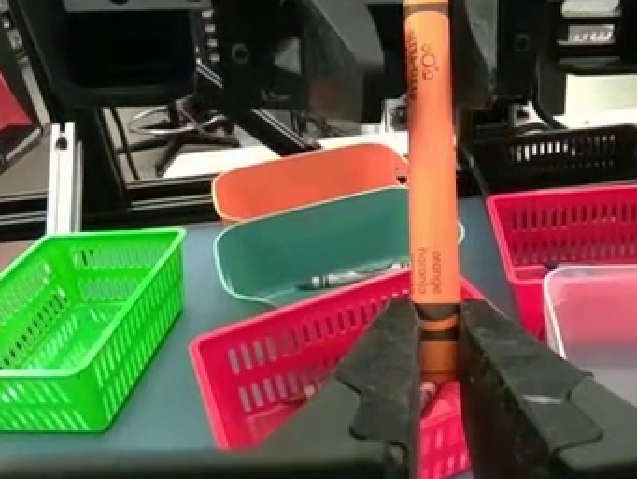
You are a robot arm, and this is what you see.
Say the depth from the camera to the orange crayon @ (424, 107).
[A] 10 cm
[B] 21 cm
A
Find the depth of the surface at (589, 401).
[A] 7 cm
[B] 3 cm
A
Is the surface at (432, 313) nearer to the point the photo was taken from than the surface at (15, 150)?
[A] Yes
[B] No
A
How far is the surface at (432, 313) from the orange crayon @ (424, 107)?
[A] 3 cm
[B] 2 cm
A
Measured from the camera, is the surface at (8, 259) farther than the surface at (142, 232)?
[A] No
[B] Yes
B
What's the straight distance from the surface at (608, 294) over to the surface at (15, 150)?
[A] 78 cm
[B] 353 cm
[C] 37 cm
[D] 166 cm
B
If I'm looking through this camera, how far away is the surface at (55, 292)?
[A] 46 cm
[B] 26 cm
A
